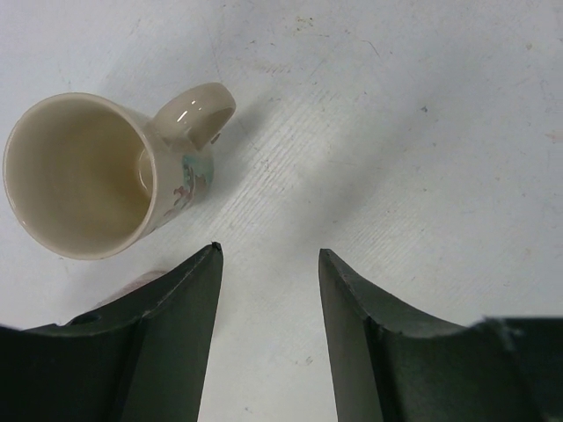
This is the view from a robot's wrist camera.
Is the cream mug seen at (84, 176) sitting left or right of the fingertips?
left
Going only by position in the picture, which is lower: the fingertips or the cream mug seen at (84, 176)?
the fingertips
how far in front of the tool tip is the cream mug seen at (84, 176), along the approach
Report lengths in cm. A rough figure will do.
approximately 9 cm
